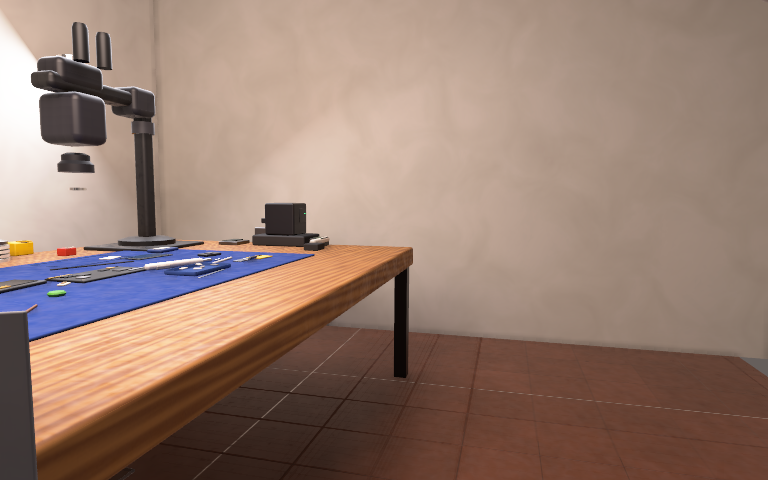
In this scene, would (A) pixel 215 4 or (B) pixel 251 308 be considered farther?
(A) pixel 215 4

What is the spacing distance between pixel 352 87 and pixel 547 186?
61.27 inches

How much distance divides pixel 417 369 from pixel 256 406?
3.107 feet

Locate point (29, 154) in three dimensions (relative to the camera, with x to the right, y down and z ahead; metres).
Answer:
(-2.139, -0.516, 2.896)

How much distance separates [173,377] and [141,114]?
6.816ft

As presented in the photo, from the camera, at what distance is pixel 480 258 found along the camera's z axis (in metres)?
3.39

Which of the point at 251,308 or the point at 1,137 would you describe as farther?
the point at 1,137

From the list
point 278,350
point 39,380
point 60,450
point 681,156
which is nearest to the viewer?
point 60,450

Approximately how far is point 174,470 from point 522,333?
2.37 meters

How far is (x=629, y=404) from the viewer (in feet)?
7.65

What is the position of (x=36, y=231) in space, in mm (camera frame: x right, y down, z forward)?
(-2138, -52, 2953)

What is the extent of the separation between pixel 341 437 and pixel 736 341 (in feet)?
8.62

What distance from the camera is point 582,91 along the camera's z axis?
10.281 ft

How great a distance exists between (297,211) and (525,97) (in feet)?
5.66

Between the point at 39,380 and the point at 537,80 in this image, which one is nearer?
the point at 39,380

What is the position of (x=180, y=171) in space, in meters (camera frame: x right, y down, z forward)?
(-1.666, -0.561, 3.929)

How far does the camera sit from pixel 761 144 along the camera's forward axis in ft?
9.56

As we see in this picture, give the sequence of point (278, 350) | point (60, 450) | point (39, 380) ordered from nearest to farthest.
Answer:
1. point (60, 450)
2. point (39, 380)
3. point (278, 350)

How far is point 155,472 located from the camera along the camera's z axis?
173.8 cm

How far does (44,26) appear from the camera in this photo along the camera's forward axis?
296.7cm

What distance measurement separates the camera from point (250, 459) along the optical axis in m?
1.83

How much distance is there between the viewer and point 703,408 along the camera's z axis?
7.520 ft

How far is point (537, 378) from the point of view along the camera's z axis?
2661 millimetres
